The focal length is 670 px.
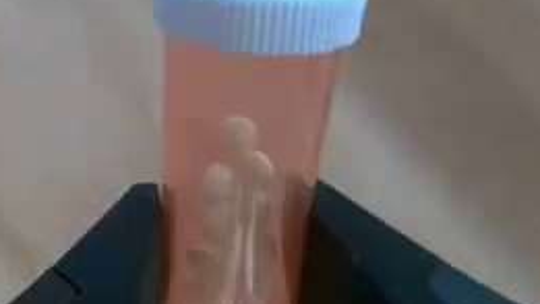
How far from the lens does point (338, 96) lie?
0.591 ft

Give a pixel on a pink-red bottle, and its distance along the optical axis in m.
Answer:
(243, 220), 0.091 m

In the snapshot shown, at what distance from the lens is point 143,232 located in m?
0.085

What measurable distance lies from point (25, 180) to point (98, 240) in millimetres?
100

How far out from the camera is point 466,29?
0.184m

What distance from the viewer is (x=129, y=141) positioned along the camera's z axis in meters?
0.174

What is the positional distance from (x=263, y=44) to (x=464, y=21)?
11.8 centimetres

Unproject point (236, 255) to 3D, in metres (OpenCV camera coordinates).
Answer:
(-0.005, 0.014, 0.093)

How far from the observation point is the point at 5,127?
0.171m

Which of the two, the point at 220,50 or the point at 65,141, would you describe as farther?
the point at 65,141

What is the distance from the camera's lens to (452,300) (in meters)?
0.072

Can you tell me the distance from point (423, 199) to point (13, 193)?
0.348ft

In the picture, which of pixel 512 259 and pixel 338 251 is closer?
pixel 338 251

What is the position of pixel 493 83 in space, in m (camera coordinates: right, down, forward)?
(0.057, -0.018, 0.184)

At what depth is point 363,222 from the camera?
0.092 meters

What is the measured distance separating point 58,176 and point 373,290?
0.118 meters

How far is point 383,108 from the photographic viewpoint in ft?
0.595
